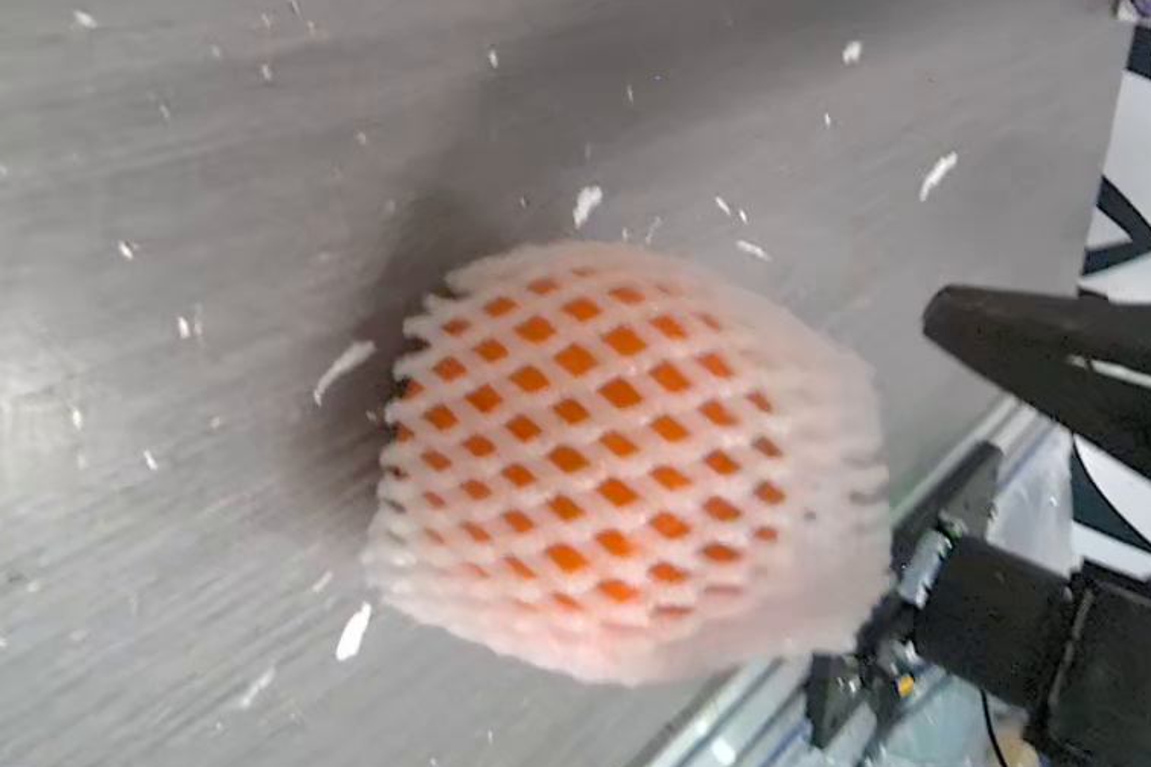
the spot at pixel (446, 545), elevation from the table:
0.029 m
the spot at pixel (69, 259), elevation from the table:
0.000 m
